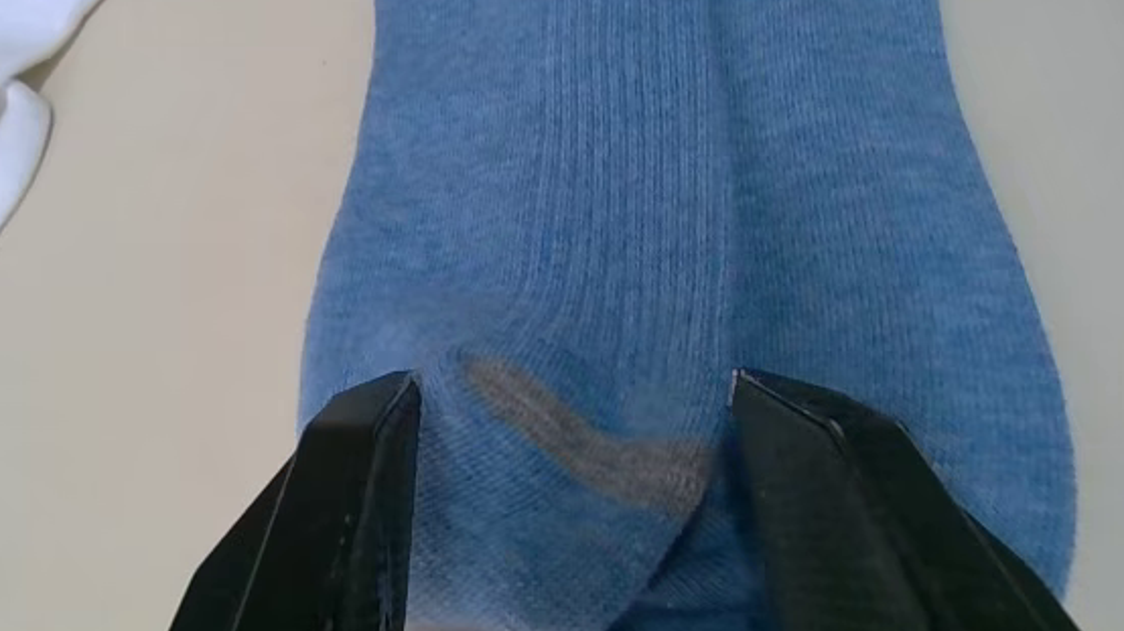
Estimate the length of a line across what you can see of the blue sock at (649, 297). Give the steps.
True size ~ 10.1 cm
Endpoints: (317, 297), (1029, 297)
Size in the image = 1029 - 317 = 712 px
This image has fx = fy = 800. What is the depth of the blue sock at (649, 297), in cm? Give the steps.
Distance from the camera = focal length * true size / size in the image = 800 * 10.1 / 712 = 11.3 cm
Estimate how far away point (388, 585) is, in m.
0.07
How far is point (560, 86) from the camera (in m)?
0.12
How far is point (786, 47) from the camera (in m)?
0.13
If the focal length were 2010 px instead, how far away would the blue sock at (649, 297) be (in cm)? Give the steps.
Distance from the camera = focal length * true size / size in the image = 2010 * 10.1 / 712 = 28.5 cm
